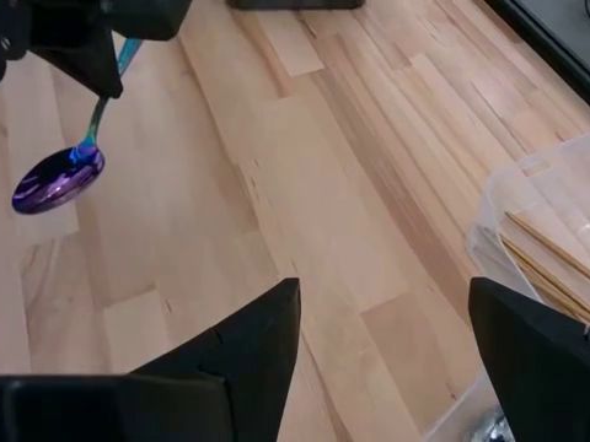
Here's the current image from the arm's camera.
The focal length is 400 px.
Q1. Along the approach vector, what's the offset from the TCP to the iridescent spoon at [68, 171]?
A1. 0.151m

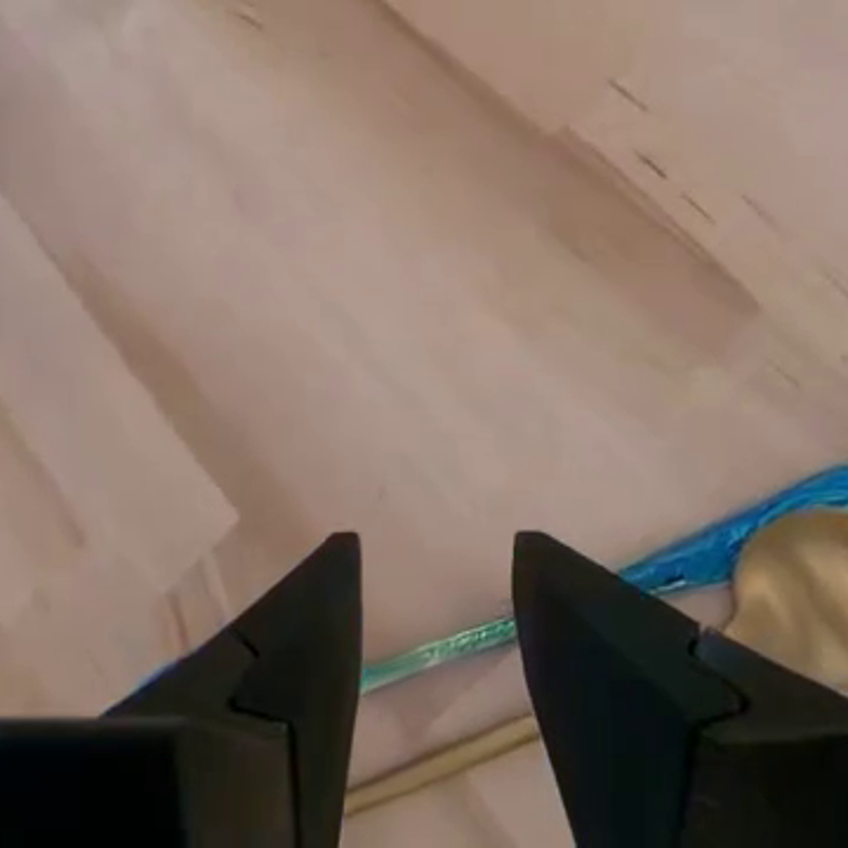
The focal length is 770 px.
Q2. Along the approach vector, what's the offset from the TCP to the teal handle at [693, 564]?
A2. 0.061m

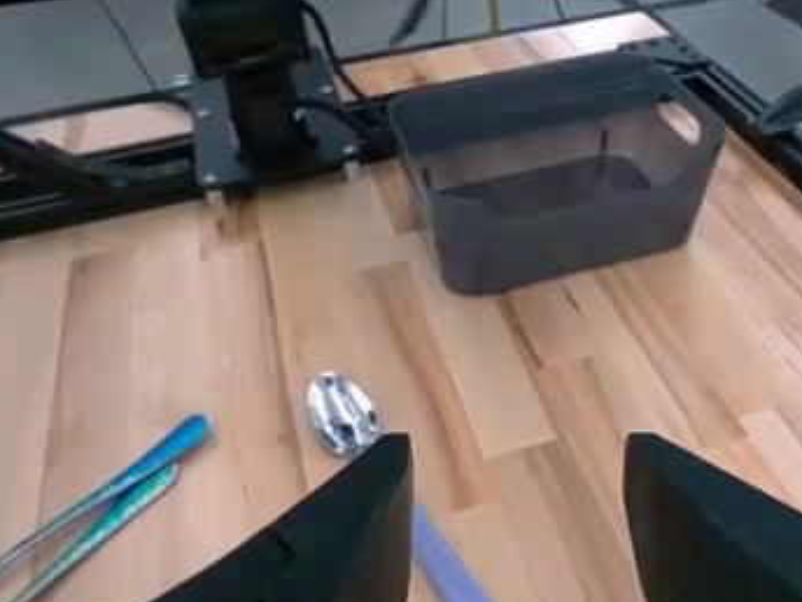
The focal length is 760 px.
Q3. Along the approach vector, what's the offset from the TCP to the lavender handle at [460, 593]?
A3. 0.183m

